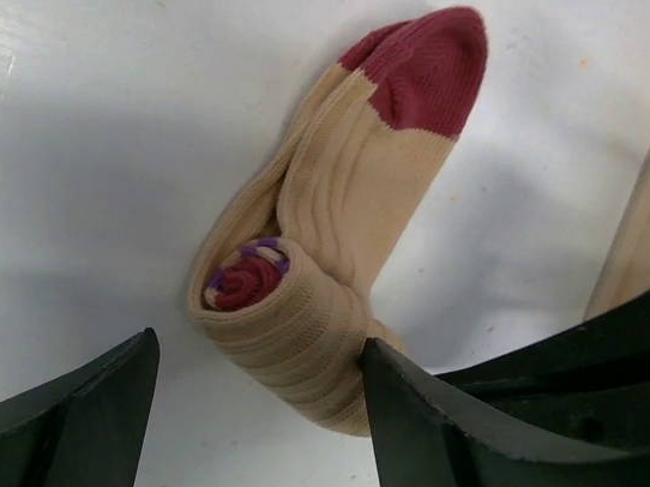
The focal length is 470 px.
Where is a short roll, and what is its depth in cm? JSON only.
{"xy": [281, 313], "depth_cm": 14.6}
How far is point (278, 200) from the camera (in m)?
0.169
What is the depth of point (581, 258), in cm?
30.2
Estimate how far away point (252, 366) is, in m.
0.158
